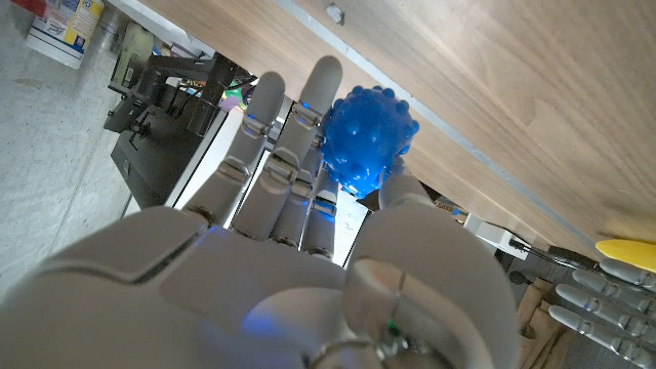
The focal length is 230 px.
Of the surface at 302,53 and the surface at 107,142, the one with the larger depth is the surface at 107,142.
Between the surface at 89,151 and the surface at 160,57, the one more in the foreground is the surface at 160,57.
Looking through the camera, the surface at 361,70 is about 23.1 cm away.
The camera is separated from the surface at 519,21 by 11.6 cm.
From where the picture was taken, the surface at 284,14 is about 20.7 cm away.
